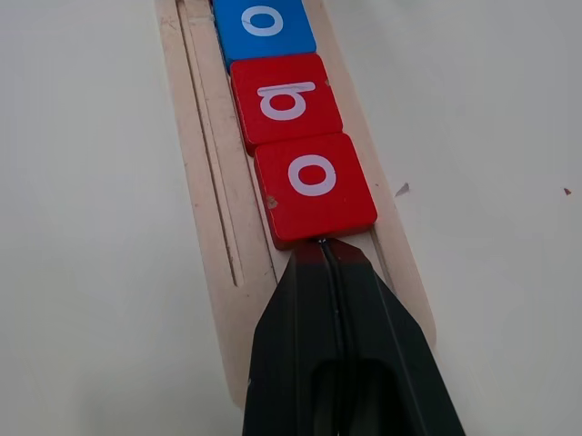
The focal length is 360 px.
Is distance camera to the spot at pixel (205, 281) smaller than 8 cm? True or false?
false
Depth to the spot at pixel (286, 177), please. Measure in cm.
11 cm
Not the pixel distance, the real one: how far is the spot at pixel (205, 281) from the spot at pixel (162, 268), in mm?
13 mm
